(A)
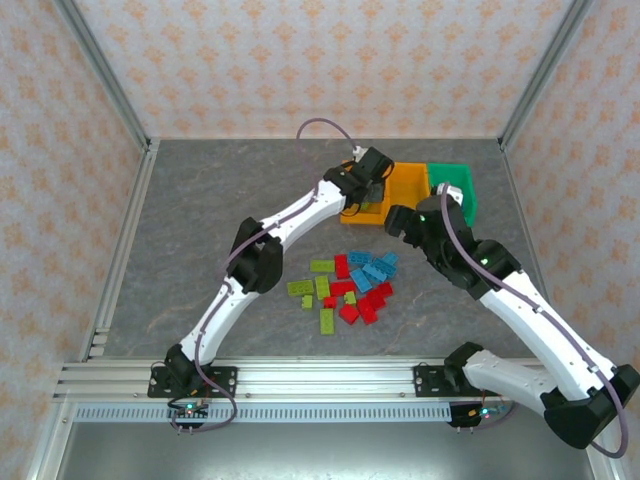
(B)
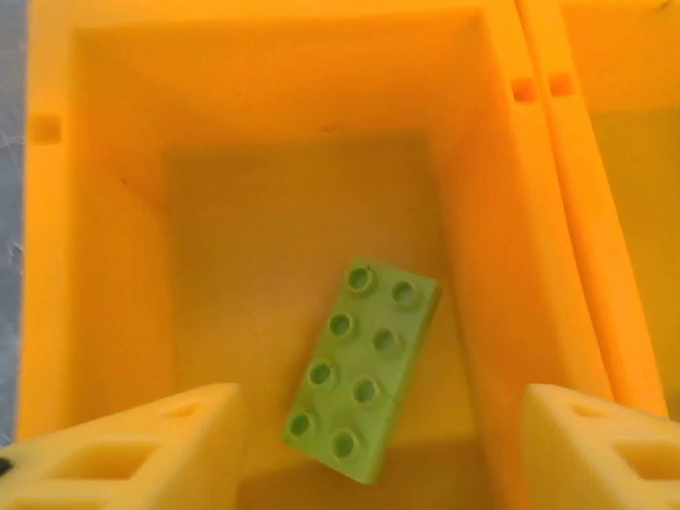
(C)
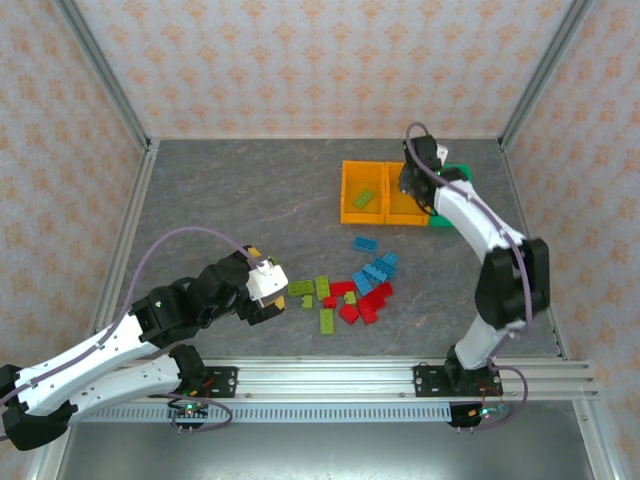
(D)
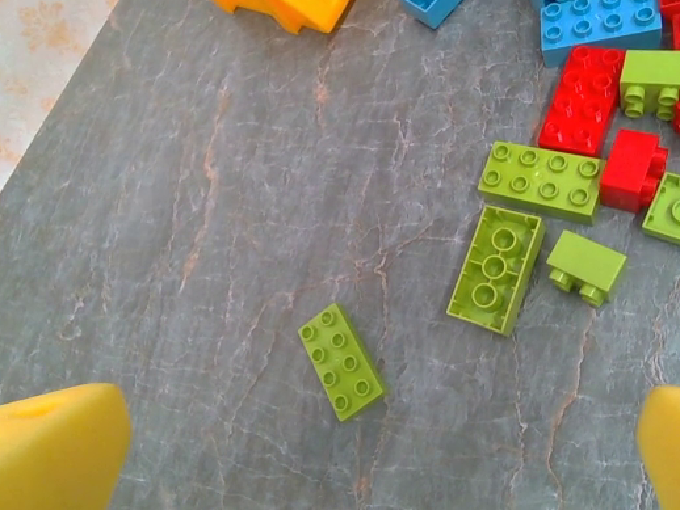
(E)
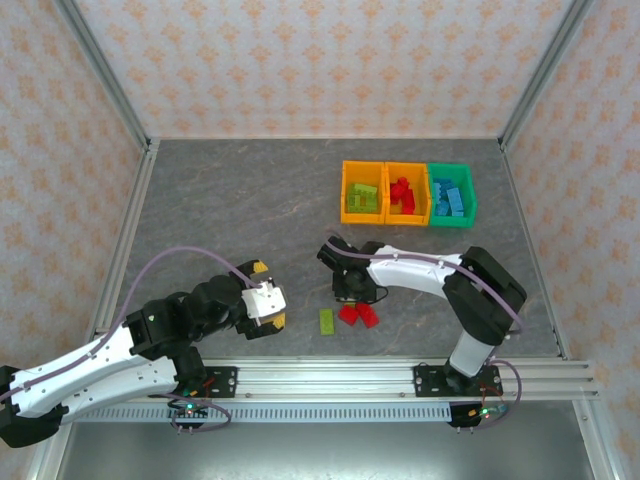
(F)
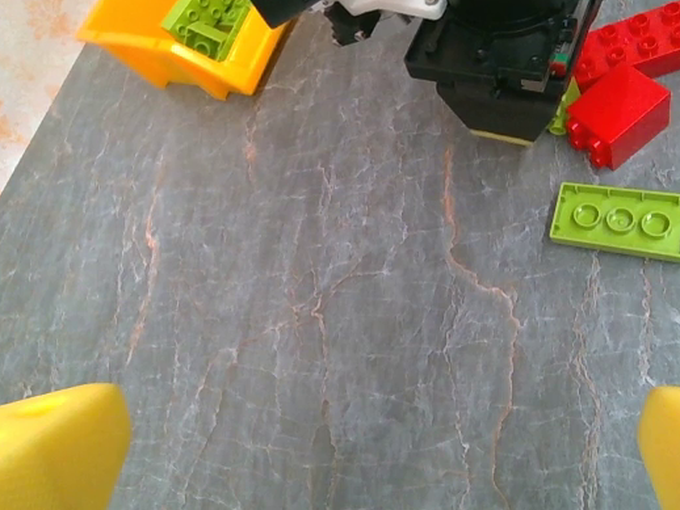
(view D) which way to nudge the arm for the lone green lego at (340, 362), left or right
left
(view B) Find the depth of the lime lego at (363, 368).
about 0.159m
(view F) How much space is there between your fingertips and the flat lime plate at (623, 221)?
about 0.209m
